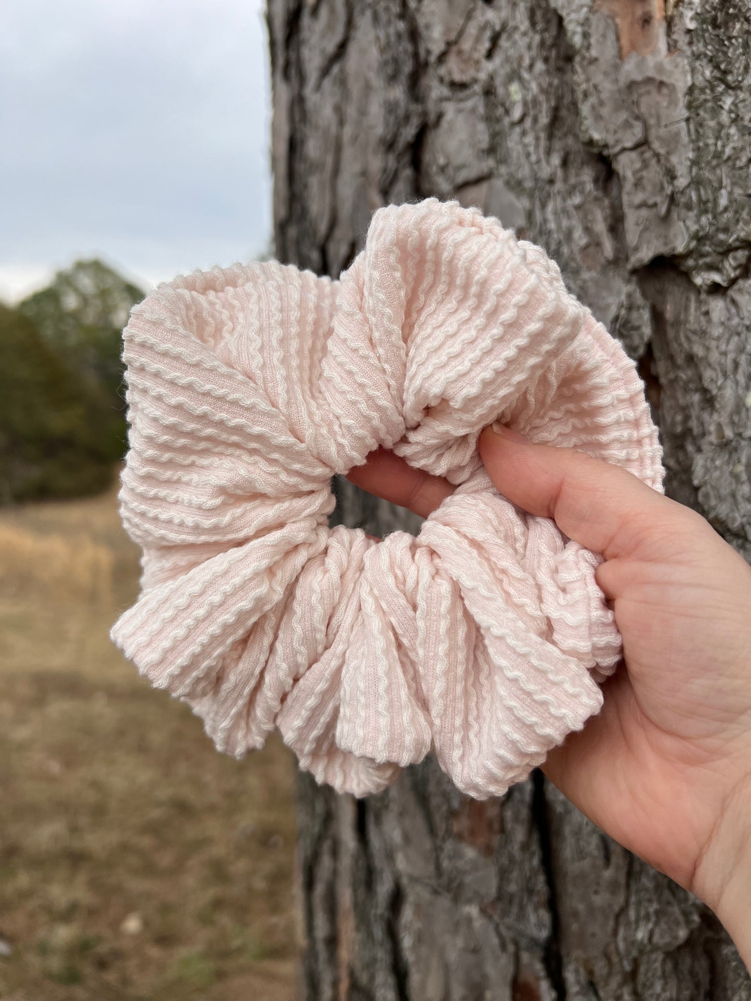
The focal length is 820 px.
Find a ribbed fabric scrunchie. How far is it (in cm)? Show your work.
Pixel: (341, 591)
Endpoints: (372, 219), (377, 788)
Size in the image = √((377 − 372)² + (788 − 219)²) = 569 px
Physical size ≈ 15.5 cm
Depth = focal length × physical size / size in the image = 820 × 15.5 / 569 = 22.3 cm
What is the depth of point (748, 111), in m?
0.24
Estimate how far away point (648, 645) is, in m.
0.21
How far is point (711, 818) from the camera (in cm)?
22.3
